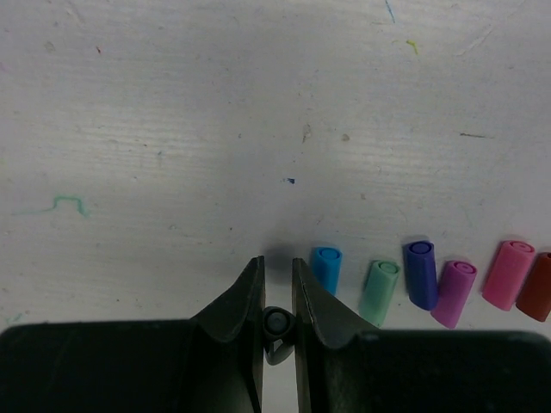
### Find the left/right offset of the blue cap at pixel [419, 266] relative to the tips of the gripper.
60 mm right

